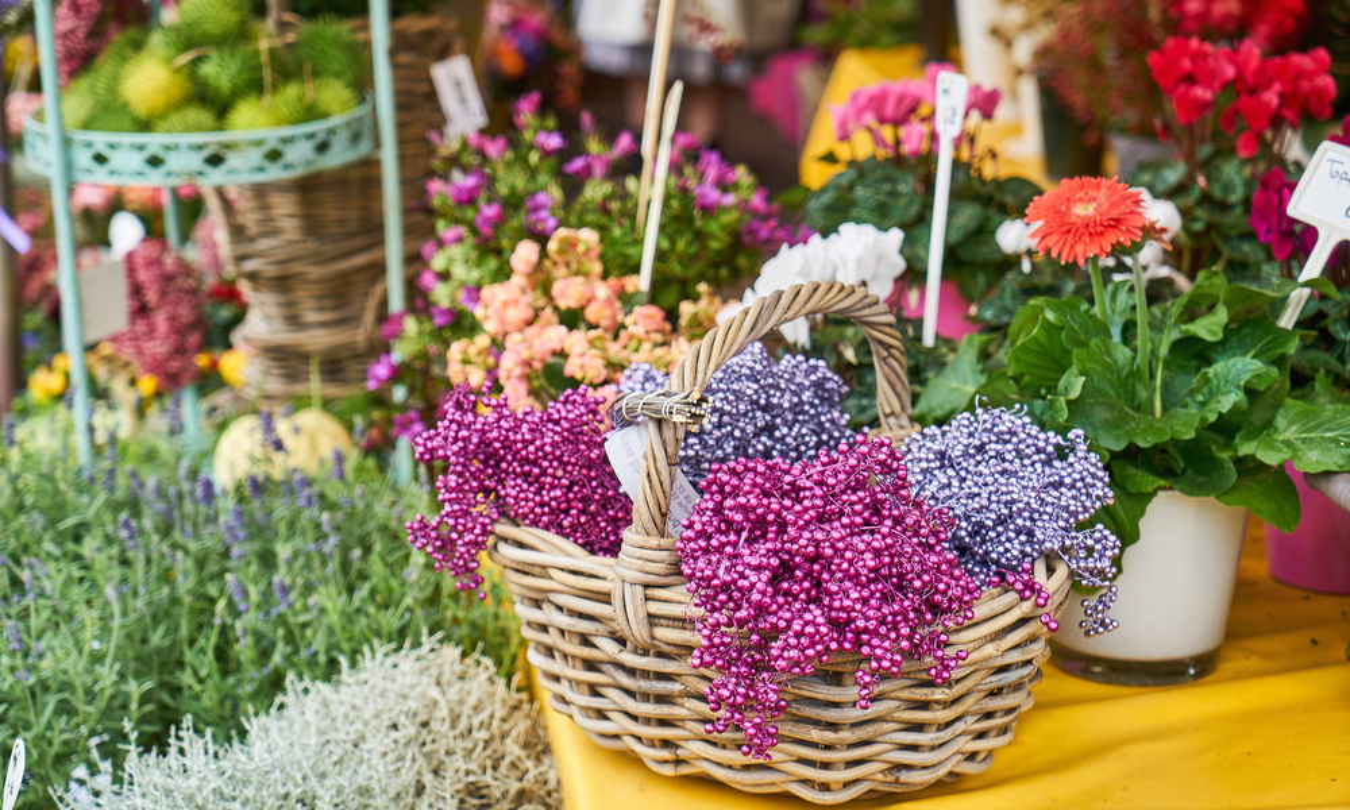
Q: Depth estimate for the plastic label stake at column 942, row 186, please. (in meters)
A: Roughly 1.125 m from the viewpoint.
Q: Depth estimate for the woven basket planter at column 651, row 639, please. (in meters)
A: Roughly 0.880 m from the viewpoint.
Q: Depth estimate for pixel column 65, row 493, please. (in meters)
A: Roughly 1.361 m from the viewpoint.
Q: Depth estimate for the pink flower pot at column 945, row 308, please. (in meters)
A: Roughly 1.750 m from the viewpoint.
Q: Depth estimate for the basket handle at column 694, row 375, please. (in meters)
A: Roughly 0.886 m from the viewpoint.
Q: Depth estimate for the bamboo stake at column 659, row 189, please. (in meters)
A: Roughly 1.232 m from the viewpoint.
